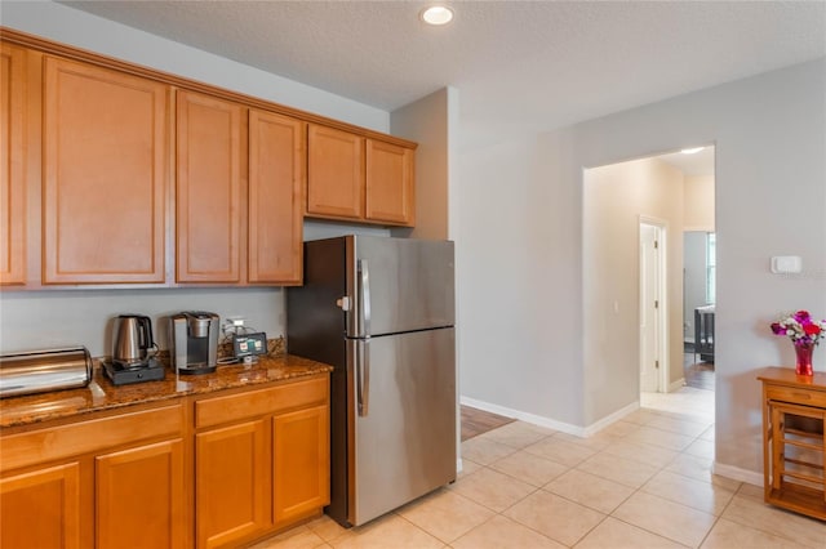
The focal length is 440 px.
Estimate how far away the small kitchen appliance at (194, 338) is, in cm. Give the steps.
Endpoints: (194, 311), (194, 373)
True size ≈ 33.0 cm
Size in the image = 373 - 311 = 62 px
Distance = focal length * true size / size in the image = 440 * 33.0 / 62 = 234.2 cm
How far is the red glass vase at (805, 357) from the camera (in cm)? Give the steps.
Endpoints: (804, 342), (803, 375)
True size ≈ 19.6 cm
Size in the image = sqrt((804 - 803)^2 + (375 - 342)^2) = 33 px
Distance = focal length * true size / size in the image = 440 * 19.6 / 33 = 261.3 cm
